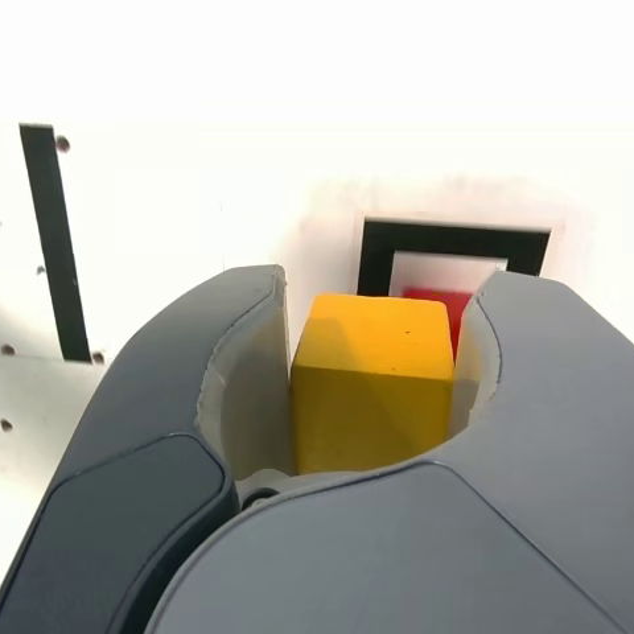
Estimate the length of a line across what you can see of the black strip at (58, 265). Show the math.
Physical size: about 14.5 cm
Endpoints: (36, 126), (74, 359)
Size in pixels = sqrt((74 - 36)^2 + (359 - 126)^2) = 236 px
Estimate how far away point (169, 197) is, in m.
0.28
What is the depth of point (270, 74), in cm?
25.2
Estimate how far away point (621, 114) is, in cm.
24.1
